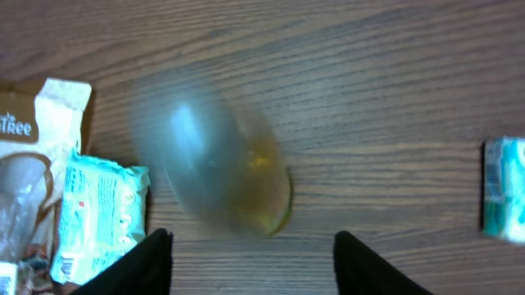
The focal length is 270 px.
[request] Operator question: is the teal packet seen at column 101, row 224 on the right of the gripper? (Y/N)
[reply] N.
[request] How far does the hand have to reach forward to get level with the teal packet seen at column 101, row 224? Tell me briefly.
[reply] Around 0.102m to go.
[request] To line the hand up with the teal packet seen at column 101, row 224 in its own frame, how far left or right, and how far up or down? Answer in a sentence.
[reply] Shift 0.134m left and 0.081m down.
